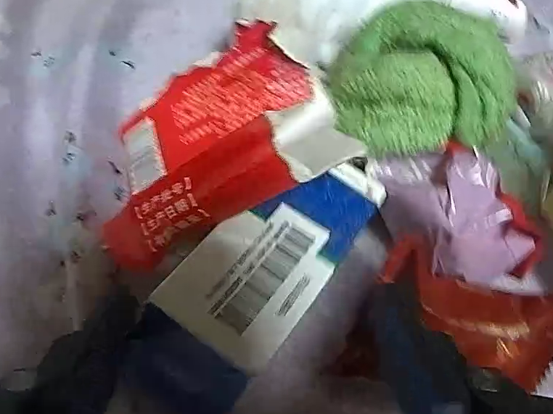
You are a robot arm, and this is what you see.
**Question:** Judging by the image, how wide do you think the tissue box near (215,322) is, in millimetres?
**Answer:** approx. 34 mm

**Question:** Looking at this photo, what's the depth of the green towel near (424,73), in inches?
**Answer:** approx. 5.3 in

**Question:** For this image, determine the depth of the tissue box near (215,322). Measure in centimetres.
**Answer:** approx. 11.0 cm

